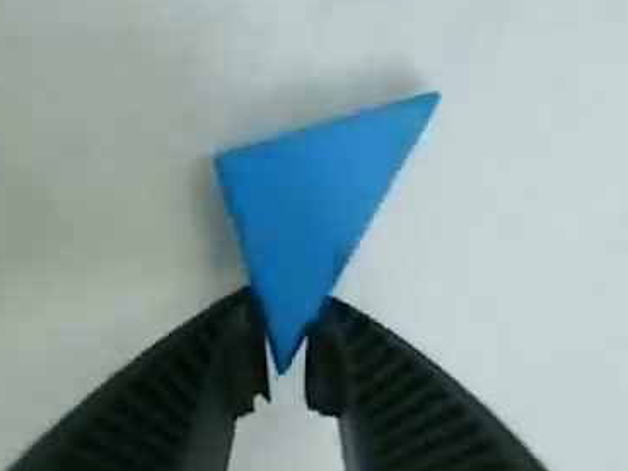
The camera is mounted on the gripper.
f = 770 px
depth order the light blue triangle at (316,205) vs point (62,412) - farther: Point (62,412).
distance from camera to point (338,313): 12 cm.
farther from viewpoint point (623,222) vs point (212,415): Point (623,222).
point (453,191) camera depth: 13 cm.
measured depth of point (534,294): 14 cm.
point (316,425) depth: 15 cm.
